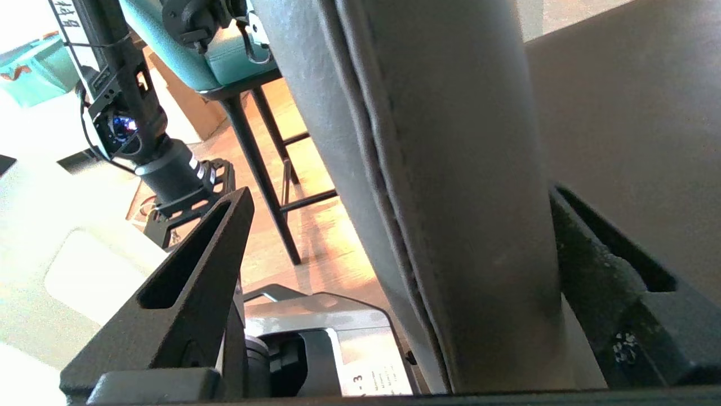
Input: Give me the depth of the spot at (144, 93). Roughly is fine.
Output: 49cm
Input: Which is further into the scene, the spot at (174, 149) or the spot at (172, 57)?
Output: the spot at (172, 57)
Input: Let me know the depth of the spot at (122, 83). Roughly is fine.
Output: 45cm
Input: I want to know how far the spot at (203, 203) is from the camera. Roughly is fine.
Output: 55cm
